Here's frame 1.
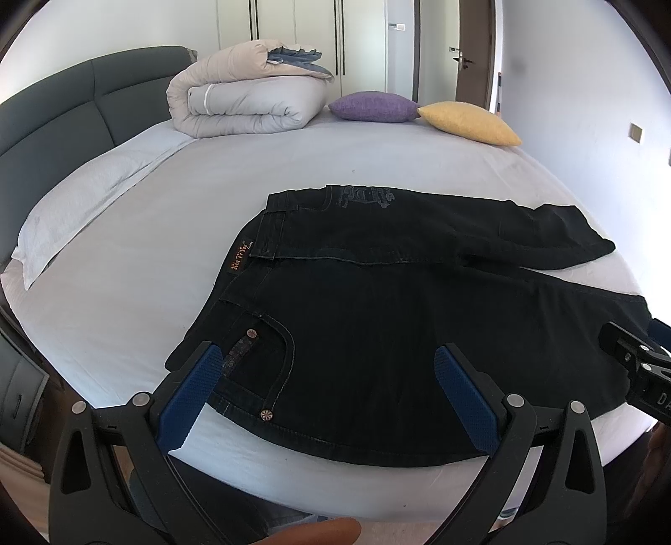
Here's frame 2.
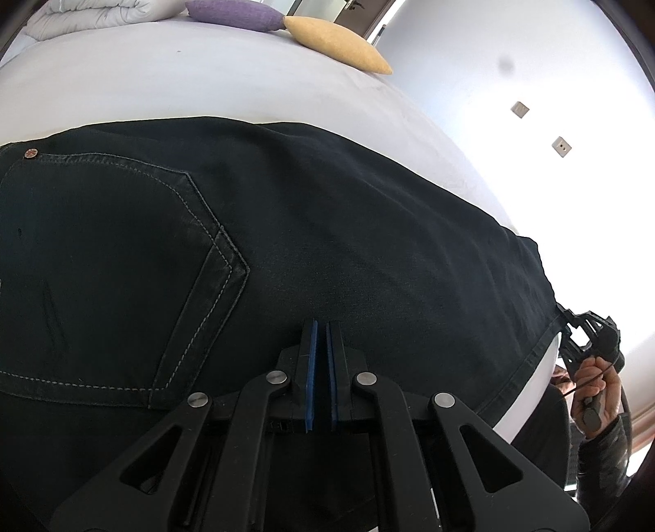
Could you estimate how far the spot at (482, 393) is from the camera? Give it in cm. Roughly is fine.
16
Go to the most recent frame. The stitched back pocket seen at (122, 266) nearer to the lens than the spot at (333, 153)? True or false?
True.
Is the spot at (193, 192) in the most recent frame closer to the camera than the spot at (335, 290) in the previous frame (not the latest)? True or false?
True.
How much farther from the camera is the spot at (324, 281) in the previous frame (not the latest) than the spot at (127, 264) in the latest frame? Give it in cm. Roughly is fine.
21
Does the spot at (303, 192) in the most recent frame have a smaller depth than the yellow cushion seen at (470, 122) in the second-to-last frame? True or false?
True.
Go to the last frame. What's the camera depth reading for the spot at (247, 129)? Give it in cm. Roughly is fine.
18
